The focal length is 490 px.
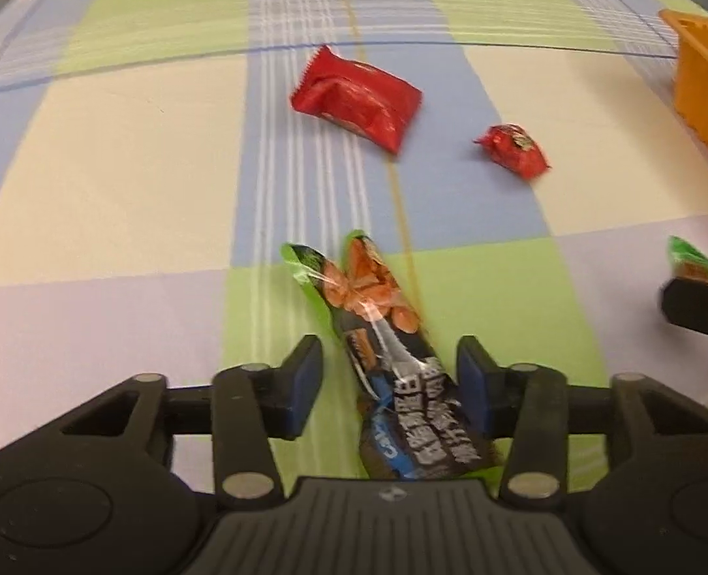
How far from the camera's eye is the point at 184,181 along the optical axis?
227 millimetres

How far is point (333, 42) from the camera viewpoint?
0.297 m

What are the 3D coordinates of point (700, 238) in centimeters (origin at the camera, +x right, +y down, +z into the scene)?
(18.9, -2.1, 21.7)

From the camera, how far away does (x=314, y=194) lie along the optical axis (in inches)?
8.87

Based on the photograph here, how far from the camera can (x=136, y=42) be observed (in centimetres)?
29.7

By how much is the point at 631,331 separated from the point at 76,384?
0.232 m

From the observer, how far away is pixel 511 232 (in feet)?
0.710

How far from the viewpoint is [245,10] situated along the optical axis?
0.322 metres

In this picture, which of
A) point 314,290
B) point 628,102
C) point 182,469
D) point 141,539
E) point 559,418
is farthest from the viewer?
point 628,102

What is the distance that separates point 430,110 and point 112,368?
0.695ft

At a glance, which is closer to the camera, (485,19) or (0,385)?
(0,385)

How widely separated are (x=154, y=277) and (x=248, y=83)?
14.0cm

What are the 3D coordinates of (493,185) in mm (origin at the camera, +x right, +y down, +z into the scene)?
(69, -50, 232)

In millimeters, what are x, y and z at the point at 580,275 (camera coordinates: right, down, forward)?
(102, -3, 204)

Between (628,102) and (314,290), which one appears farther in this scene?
(628,102)

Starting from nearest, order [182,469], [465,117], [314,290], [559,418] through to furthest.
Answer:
[559,418] < [182,469] < [314,290] < [465,117]

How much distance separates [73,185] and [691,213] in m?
0.342

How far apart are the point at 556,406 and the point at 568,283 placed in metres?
0.133

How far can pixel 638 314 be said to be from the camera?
0.632 feet

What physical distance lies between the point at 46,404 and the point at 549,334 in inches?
8.10

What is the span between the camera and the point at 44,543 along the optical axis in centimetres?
4.7

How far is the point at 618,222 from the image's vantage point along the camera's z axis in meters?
0.222
